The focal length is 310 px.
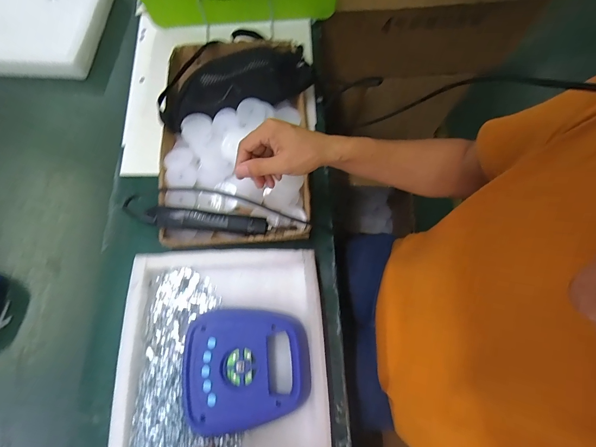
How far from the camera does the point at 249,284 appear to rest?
0.492m

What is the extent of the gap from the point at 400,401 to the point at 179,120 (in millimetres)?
603

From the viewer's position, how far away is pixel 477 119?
1305mm

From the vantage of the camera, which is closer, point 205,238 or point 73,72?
point 205,238

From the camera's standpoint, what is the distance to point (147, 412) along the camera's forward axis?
0.428m

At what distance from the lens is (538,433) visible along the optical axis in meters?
0.272

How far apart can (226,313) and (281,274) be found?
10.2 cm

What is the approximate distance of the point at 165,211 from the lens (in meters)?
0.491

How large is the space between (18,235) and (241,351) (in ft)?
1.527

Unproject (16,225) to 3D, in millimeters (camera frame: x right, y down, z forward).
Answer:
(-515, 3, 559)

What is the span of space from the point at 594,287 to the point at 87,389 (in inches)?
23.84

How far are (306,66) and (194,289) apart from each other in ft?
1.437

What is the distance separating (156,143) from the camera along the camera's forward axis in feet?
1.844

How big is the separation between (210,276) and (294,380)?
0.202 metres

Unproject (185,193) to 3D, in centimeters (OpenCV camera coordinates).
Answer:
(-19.6, -5.1, 53.2)

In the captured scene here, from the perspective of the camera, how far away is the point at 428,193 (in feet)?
1.679

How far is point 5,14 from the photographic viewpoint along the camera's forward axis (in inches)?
25.71

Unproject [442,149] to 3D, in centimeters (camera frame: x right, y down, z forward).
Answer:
(21.6, -11.0, 45.6)

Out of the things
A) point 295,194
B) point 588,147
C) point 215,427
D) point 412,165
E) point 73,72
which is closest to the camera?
point 588,147

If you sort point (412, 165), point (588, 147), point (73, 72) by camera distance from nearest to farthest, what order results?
point (588, 147) < point (412, 165) < point (73, 72)

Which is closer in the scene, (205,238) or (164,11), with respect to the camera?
(205,238)

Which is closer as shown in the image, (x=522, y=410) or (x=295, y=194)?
(x=522, y=410)

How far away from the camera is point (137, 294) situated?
47.0cm
